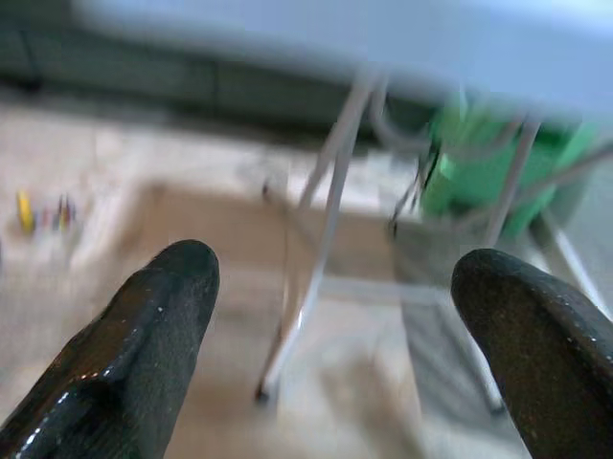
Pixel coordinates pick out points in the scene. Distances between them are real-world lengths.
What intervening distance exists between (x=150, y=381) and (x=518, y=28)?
0.159 meters

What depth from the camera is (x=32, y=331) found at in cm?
75.1

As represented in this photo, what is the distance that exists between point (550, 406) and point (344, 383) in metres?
0.791

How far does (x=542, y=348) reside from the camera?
69 mm

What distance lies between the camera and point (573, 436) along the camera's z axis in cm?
6.3

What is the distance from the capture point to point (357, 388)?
2.636 feet

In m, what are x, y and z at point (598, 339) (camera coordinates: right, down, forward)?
(0.045, 0.017, 0.060)

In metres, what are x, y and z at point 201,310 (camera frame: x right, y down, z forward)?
(-0.025, 0.018, 0.087)

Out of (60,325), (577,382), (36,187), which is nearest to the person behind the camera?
(577,382)

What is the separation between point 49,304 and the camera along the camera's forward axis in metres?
0.789

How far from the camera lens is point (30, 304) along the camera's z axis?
0.782 m

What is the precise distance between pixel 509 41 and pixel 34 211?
41.79 inches

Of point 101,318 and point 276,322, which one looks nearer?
point 101,318

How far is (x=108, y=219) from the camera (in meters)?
0.938

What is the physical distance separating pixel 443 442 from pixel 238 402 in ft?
1.380

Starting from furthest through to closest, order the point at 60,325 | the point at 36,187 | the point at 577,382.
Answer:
the point at 36,187, the point at 60,325, the point at 577,382

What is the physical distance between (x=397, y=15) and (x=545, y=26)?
0.054m

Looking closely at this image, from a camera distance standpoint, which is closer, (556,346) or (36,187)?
(556,346)

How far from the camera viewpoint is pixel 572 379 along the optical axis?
0.204 ft

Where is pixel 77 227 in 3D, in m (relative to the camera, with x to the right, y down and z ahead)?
(-0.556, -0.005, 0.908)

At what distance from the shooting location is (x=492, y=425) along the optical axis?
817 mm

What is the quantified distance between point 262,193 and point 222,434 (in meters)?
0.609

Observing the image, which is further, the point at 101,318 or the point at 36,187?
the point at 36,187
